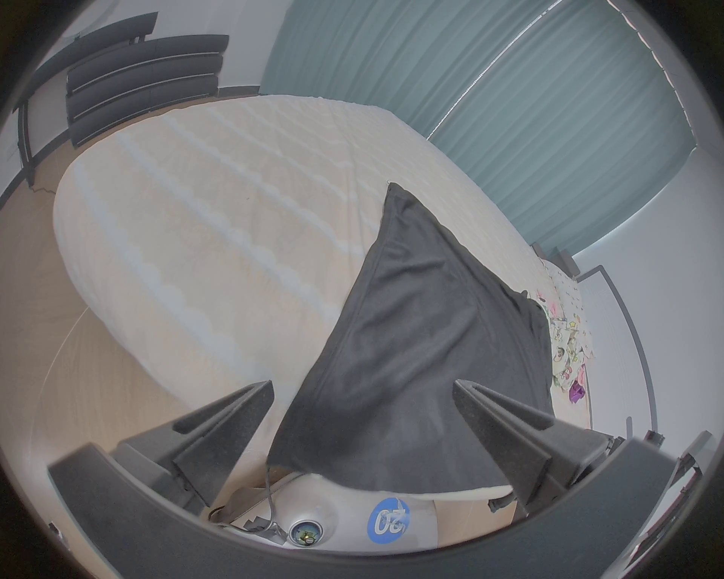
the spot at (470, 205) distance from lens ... 623 mm.
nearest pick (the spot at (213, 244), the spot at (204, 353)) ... The spot at (204, 353).
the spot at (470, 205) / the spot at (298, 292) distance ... 716 mm.
